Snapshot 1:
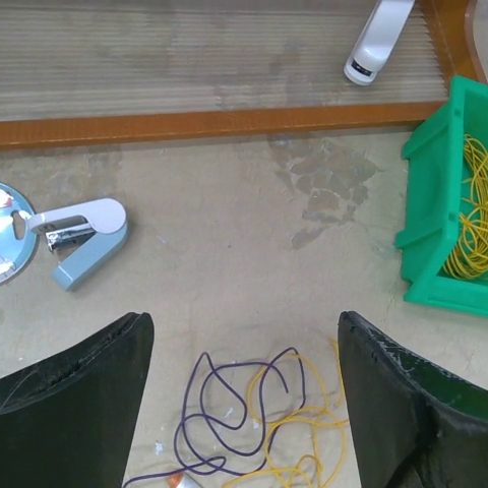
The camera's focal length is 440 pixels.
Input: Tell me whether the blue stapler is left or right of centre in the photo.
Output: left
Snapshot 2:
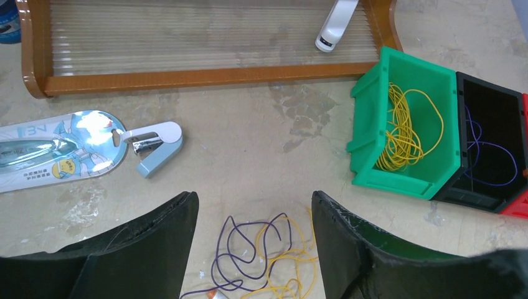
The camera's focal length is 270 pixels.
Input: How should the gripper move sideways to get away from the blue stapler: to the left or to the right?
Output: right
